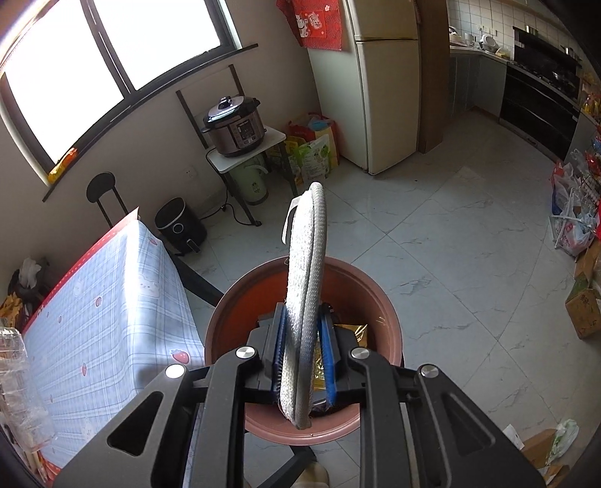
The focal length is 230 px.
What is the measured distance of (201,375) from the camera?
0.073m

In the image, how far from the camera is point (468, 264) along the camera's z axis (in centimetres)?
91.9

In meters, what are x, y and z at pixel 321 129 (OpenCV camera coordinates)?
(0.138, -0.740, 1.286)

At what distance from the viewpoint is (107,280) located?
375 mm

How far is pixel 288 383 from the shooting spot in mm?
98

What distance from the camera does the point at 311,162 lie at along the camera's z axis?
132.9 centimetres

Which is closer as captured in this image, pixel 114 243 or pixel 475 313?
pixel 114 243

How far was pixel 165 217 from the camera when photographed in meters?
1.264

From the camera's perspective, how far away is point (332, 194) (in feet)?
4.456

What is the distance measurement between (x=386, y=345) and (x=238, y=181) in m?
1.229

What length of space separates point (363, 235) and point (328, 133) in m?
0.675

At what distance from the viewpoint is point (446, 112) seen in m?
1.231

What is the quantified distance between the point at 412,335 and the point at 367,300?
711 mm

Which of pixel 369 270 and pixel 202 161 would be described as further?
pixel 202 161

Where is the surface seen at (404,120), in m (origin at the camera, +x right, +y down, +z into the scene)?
(0.636, -0.781, 1.135)

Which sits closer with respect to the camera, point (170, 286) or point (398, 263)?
point (170, 286)

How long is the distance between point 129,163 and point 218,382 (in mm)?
1450

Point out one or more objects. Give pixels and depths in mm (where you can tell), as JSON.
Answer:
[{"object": "brown trash bin", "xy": [375, 300], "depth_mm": 279}, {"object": "grey-white scrubbing sponge", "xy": [305, 285], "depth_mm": 104}, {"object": "air fryer", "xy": [180, 227], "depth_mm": 1206}, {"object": "container", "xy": [18, 382]}, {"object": "fridge", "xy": [387, 82], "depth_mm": 890}, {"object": "pressure cooker", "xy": [235, 125], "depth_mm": 907}]
